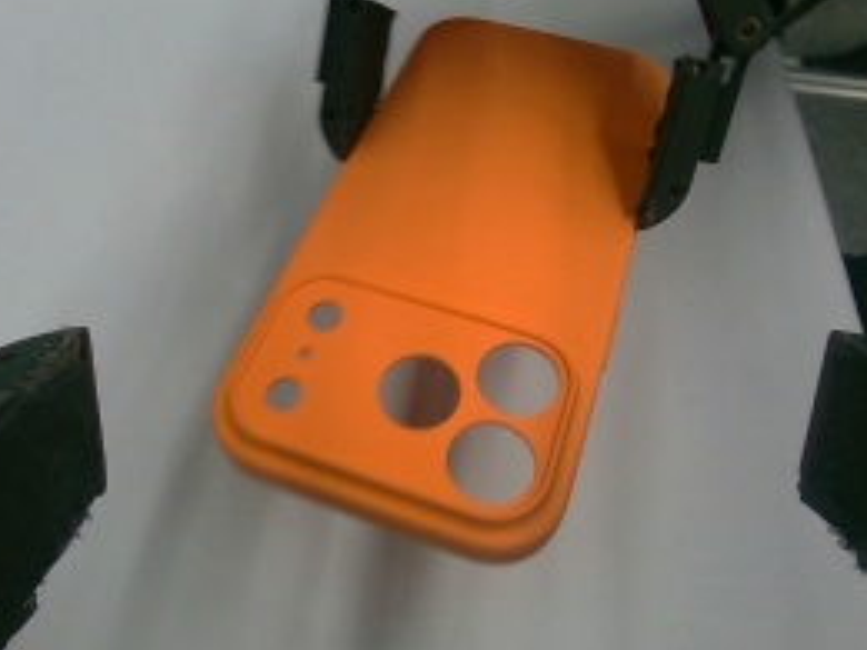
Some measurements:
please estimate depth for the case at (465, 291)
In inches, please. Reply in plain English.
The distance from the camera to the case at (465, 291) is 6.4 inches.
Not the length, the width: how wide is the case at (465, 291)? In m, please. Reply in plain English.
Width-wise, the case at (465, 291) comes in at 0.074 meters.
